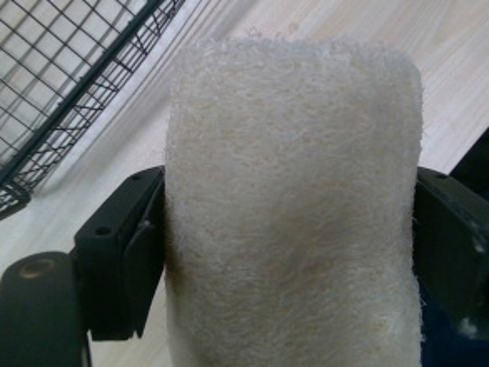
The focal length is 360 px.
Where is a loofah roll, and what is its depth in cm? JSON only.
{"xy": [296, 122], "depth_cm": 6.7}
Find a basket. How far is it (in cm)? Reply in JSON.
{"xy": [27, 39], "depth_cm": 20.3}
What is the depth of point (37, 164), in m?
0.211
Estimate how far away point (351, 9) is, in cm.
23.0
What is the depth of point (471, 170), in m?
0.314
